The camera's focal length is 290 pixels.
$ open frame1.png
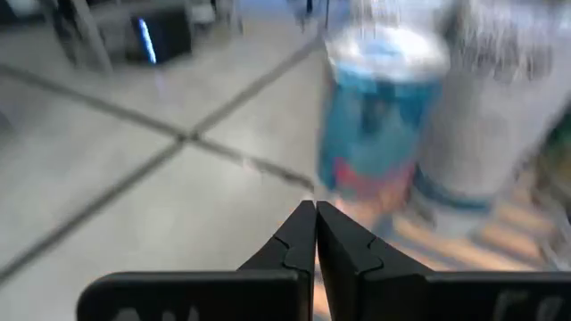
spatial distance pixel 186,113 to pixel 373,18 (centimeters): 216.5
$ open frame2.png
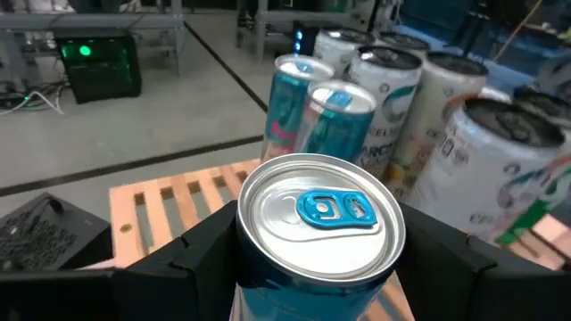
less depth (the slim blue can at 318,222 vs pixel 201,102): slim blue can at 318,222
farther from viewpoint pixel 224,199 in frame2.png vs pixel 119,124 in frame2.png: pixel 119,124 in frame2.png
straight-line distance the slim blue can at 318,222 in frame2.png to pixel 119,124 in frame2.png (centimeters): 229.1
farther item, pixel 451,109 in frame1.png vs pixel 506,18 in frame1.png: pixel 451,109 in frame1.png
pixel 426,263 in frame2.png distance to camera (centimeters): 7.9
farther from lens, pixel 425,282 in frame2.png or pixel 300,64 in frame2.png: pixel 300,64 in frame2.png
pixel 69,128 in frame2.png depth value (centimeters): 191.6
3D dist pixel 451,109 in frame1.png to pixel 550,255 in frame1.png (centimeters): 12.7
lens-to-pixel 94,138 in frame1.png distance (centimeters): 194.9
